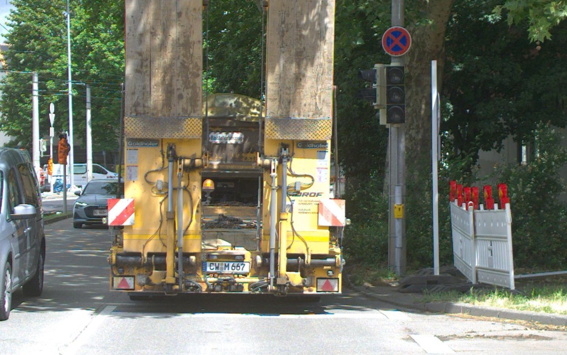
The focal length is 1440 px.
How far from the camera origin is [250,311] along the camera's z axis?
1581 centimetres

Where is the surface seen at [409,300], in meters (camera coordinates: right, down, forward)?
(1.54, 1.49, 17.57)

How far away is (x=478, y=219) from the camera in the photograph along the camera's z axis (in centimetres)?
1852

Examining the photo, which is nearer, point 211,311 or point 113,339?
point 113,339

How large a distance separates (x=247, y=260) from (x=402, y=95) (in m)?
5.72

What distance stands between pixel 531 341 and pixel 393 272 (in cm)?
720

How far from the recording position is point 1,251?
14993 millimetres

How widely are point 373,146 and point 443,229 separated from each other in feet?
21.0

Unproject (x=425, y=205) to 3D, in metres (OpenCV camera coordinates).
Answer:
(2.16, 0.43, 21.95)

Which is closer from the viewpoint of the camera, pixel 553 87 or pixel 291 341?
pixel 291 341

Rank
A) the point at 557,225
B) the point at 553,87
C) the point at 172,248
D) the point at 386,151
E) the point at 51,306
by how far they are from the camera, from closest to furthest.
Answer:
1. the point at 172,248
2. the point at 51,306
3. the point at 557,225
4. the point at 553,87
5. the point at 386,151

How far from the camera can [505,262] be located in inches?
693

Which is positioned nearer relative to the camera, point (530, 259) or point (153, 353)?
point (153, 353)

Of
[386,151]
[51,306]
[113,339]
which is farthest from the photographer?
[386,151]

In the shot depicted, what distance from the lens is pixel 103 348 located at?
12372 millimetres

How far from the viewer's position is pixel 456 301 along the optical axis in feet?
54.2

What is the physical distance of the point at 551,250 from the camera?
2096 centimetres

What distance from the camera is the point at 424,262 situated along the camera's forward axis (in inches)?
827

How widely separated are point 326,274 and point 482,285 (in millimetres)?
3613

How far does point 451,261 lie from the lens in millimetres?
18934

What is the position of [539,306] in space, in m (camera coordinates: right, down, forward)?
(2.72, 1.36, 15.36)

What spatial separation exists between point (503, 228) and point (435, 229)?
3969mm

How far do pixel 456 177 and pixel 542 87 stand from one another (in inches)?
125
